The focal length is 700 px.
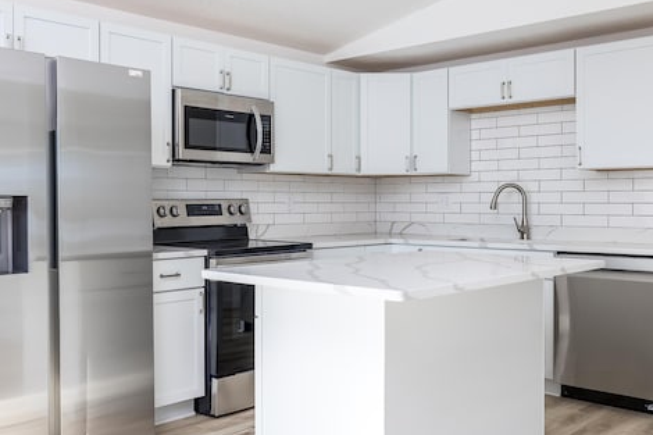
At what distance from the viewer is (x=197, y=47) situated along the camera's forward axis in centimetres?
393

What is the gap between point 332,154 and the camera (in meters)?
4.78

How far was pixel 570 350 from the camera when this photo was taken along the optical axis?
156 inches

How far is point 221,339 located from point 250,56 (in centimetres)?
173

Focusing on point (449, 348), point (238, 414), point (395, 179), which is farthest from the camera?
point (395, 179)

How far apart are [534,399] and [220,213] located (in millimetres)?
2200

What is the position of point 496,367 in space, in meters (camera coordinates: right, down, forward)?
(0.67, 0.59, 2.79)

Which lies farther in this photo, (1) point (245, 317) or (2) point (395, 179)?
(2) point (395, 179)

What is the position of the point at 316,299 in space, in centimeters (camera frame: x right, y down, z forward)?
(-4, 28, 241)

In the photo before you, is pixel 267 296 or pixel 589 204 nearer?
pixel 267 296

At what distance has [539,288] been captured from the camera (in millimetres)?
3078

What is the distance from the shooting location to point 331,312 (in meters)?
2.36

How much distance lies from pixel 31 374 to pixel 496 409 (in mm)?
1847

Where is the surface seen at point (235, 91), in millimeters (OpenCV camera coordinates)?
(-547, -760, 4151)

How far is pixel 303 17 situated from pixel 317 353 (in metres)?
2.56

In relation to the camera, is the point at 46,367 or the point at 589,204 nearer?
the point at 46,367

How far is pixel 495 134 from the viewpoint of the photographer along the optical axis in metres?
4.93

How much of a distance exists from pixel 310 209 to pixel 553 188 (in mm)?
1684

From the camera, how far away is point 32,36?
10.6 ft

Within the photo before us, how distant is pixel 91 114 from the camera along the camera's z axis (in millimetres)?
2890

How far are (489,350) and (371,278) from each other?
2.70ft

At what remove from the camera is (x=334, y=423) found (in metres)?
2.38

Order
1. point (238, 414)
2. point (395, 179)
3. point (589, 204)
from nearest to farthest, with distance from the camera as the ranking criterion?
point (238, 414), point (589, 204), point (395, 179)
